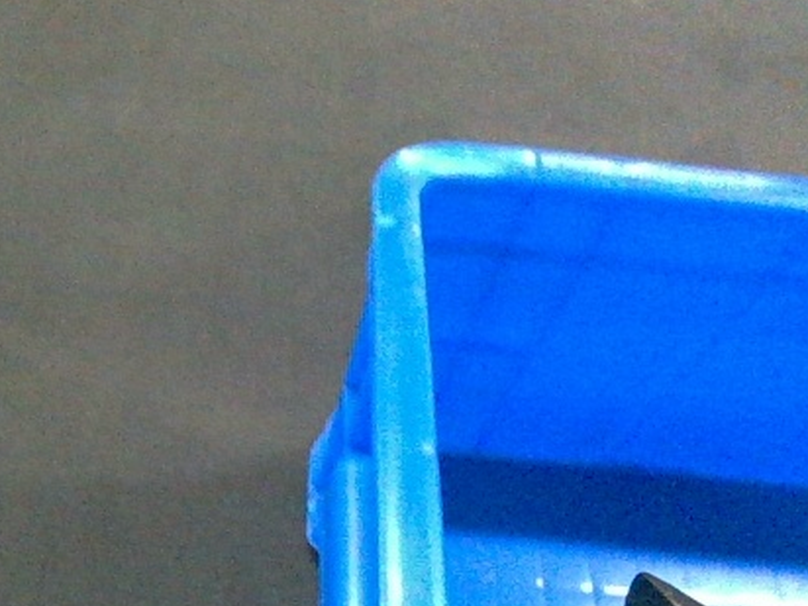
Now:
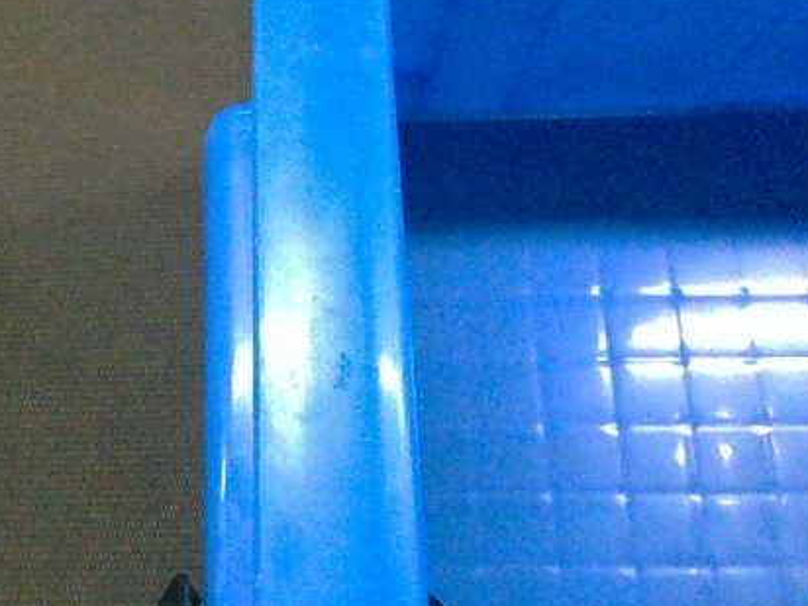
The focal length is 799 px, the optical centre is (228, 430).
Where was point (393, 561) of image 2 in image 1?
moved
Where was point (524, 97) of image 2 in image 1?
[492, 449]
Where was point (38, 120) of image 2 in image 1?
[148, 414]
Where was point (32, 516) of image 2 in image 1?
out of view
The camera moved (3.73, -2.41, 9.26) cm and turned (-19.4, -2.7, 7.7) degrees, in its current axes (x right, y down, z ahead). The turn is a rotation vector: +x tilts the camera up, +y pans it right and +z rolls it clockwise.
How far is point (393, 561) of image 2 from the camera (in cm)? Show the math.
Same point in image 1: it moved, so can't triangulate
Estimated depth ~ 7.2 cm
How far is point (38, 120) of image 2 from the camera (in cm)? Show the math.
Same point in image 1: (148, 414)
Lens distortion: small
With the camera's turn undone = (148, 414) rotated by (19.4, 2.7, -7.7) degrees = (162, 141)
Parallax in x = 162 - 38 = 124 px
Pixels from centre = 162 - 228 = -66 px
Depth = (focal length * move right - pixels from centre * move ahead) / parallax = (799 * 3.73 - (-66) * 9.26) / 124 = (2980.27 - (-611.16)) / 124 = 3591.43 / 124 = 29.0 cm
